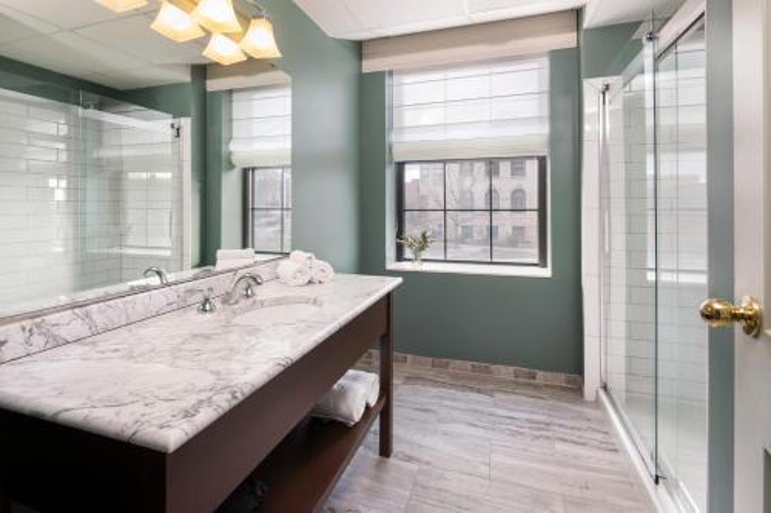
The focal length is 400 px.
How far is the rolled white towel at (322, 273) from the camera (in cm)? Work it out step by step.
Endpoints: (310, 273), (335, 273)
True size ≈ 11.0 cm
Apparent size = 335 - 310 = 25 px
Distance from the camera = focal length · true size / apparent size = 400 · 11.0 / 25 = 176.0 cm
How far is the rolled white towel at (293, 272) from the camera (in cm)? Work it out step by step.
Endpoints: (276, 271), (310, 271)
True size ≈ 15.2 cm
Apparent size = 310 - 276 = 34 px
Distance from the camera = focal length · true size / apparent size = 400 · 15.2 / 34 = 178.8 cm
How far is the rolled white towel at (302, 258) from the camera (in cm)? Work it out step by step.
Endpoints: (289, 253), (316, 259)
True size ≈ 12.4 cm
Apparent size = √((316 - 289)² + (259 - 253)²) = 28 px
Distance from the camera = focal length · true size / apparent size = 400 · 12.4 / 28 = 177.1 cm
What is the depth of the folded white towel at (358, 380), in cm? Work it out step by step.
Endpoints: (346, 372), (376, 402)
True size ≈ 18.5 cm
Apparent size = √((376 - 346)² + (402 - 372)²) = 42 px
Distance from the camera = focal length · true size / apparent size = 400 · 18.5 / 42 = 176.2 cm
